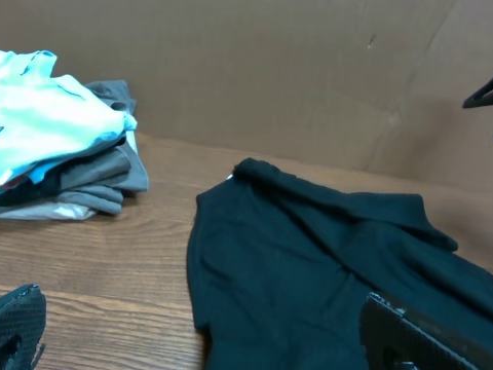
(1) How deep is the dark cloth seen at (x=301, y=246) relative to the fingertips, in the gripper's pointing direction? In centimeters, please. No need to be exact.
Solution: Estimated 26 cm.
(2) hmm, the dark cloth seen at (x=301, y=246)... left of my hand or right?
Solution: Pretty sure it's right.
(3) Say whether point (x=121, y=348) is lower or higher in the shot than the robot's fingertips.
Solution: In the shot, point (x=121, y=348) appears lower than the robot's fingertips.
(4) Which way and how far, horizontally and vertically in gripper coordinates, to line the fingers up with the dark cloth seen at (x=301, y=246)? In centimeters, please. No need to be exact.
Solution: You'd move 11 cm right and 17 cm down.
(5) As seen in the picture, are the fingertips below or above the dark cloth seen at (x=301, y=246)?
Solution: The fingertips appear below the dark cloth seen at (x=301, y=246) in the picture.
